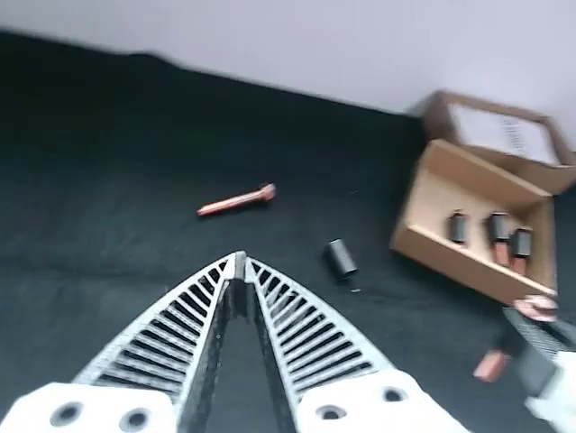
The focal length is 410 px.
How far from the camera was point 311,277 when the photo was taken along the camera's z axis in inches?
14.69

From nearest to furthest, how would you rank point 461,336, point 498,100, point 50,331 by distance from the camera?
point 50,331
point 461,336
point 498,100

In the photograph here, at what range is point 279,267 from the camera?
14.53 inches

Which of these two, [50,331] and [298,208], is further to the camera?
[298,208]

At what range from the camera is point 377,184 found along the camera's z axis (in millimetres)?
479

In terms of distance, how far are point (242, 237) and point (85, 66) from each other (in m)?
0.270

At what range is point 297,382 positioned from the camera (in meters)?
0.084

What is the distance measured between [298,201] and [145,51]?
25.4 centimetres

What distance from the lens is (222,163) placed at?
0.424 metres

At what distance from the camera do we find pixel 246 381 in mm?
302

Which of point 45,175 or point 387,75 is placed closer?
point 45,175

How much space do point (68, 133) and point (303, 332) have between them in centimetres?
37.7

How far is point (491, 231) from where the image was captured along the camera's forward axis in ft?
1.525

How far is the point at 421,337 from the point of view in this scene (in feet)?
1.218

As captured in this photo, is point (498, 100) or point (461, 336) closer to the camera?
point (461, 336)

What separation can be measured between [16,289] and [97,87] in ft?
0.784

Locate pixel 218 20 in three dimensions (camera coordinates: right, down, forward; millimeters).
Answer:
(-75, -212, 439)

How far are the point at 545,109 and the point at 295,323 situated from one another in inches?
24.95

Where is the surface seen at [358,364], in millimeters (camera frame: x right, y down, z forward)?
(15, 31, 87)

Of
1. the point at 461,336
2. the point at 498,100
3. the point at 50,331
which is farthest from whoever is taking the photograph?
the point at 498,100

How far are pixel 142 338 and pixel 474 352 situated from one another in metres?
0.364

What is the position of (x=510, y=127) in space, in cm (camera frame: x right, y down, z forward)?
(30.2, -12.1, 56.4)

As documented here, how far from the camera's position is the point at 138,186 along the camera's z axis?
376mm
